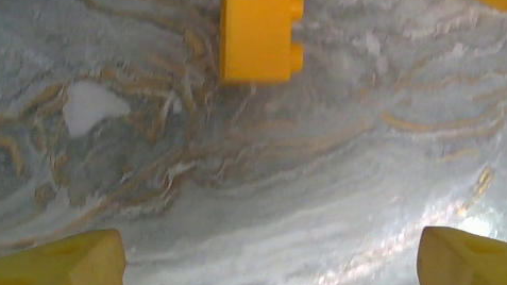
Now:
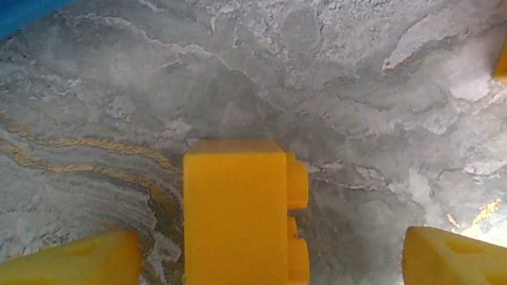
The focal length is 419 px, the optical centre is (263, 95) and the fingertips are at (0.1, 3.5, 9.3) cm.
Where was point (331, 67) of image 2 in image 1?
out of view
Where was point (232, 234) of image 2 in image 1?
[257, 22]
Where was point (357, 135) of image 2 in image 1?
[331, 4]
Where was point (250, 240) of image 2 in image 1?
[268, 27]
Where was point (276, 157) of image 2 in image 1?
out of view
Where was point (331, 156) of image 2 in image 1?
[312, 18]
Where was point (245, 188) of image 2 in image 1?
out of view
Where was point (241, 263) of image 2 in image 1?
[263, 40]
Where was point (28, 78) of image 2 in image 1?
out of view
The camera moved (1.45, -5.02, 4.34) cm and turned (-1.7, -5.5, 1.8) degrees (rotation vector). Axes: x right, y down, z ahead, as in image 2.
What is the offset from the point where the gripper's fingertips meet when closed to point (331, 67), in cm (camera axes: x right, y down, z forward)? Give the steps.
Same point in image 1: out of view, so can't triangulate
Depth: about 11.0 cm
Right of the camera = (x - centre x) * depth / focal length = (331 - 263) * 11.0 / 419 = 1.8 cm
Down from the camera = (y - centre y) * depth / focal length = (67 - 95) * 11.0 / 419 = -0.7 cm
From the fingertips = (right, down, depth) - fingertips = (1.8, -0.7, 11.0) - (0.1, 3.5, 9.3) = (1.7, -4.2, 1.7) cm
Between the fingers? no
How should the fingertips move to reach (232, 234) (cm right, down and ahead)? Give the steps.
Same point in image 1: (257, 22)
Lens distortion: small
Without the rotation = (257, 22) rotated by (1.7, 5.5, -1.8) degrees = (295, 8)
Parallax in y = 8 - 234 = -226 px
Pixels from centre = 8 - 95 = -87 px
Depth = (focal length * move down - pixels from centre * move ahead) / parallax = (419 * (-5.02) - (-87) * 4.34) / (-226) = (-2103.38 - (-377.58)) / (-226) = -1725.8 / (-226) = 7.6 cm
Right of the camera = (x - centre x) * depth / focal length = (232 - 263) * 7.6 / 419 = -0.6 cm
Down from the camera = (y - centre y) * depth / focal length = (234 - 95) * 7.6 / 419 = 2.5 cm
From the fingertips = (right, down, depth) - fingertips = (-0.6, 2.5, 7.6) - (0.1, 3.5, 9.3) = (-0.7, -1.0, -1.7) cm
Between the fingers? maybe
